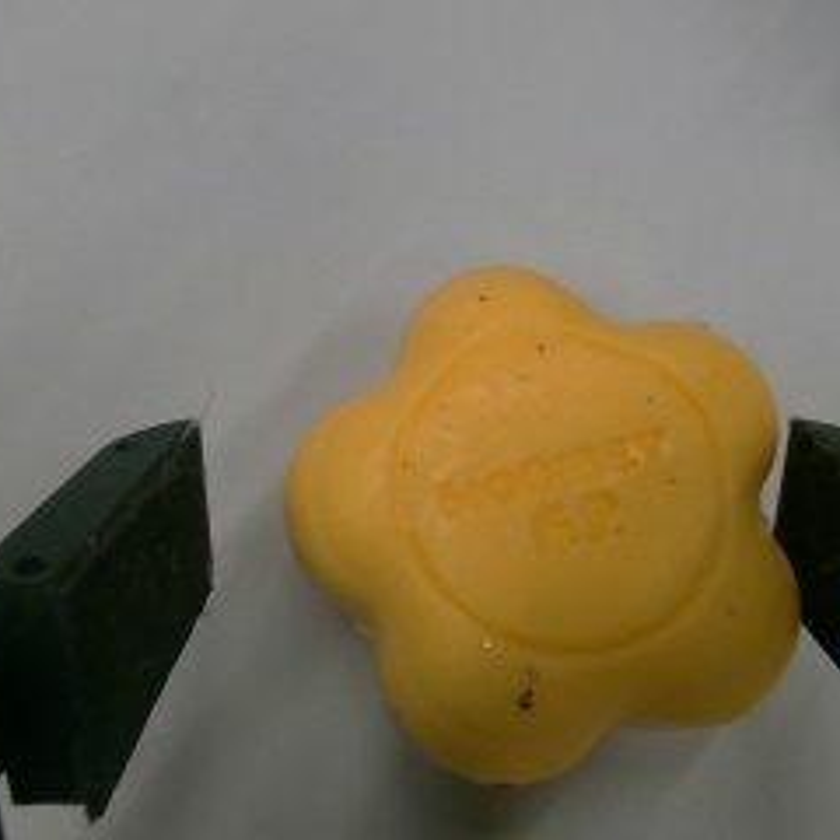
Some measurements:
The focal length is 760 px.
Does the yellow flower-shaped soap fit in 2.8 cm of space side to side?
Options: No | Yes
No
